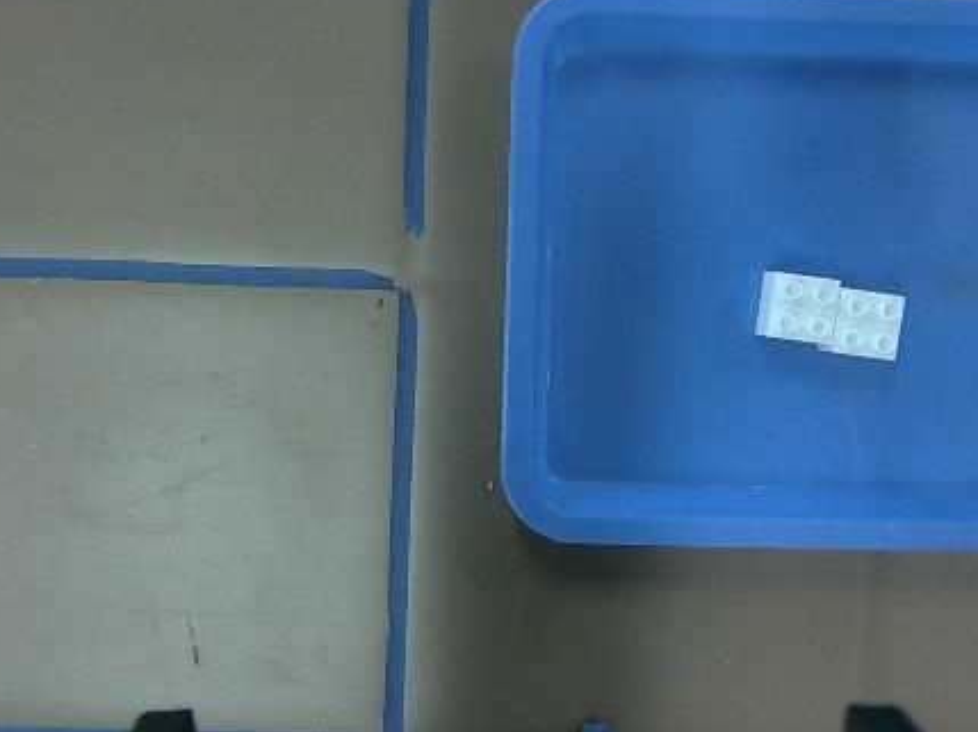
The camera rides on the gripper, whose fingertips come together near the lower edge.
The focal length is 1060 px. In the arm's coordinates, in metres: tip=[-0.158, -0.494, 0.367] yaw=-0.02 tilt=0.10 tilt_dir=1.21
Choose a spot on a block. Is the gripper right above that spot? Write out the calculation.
Block: at (799, 302)
Going straight down, the gripper lands at: (450, 437)
Gap right in the picture ≈ 0.172 m
Gap up in the picture ≈ 0.065 m
Picture right, in the arm's axes = (cos(yaw), sin(yaw)) = (cos(-0.02), sin(-0.02)) = (1.000, -0.020)
Picture up, in the arm's axes = (-sin(yaw), cos(yaw)) = (0.020, 1.000)
Move = gap right × picture right + gap up × picture up = 0.172 × (1.000, -0.020) + 0.065 × (0.020, 1.000) = (0.173, 0.062) m
Target = tip + move = (-0.158, -0.494) + (0.173, 0.062) = (0.015, -0.432) m
Length of the move = √(0.173² + 0.062²) = 0.184 m
Lined up (within 0.02 m)? 0.184 ≥ 0.02, so no
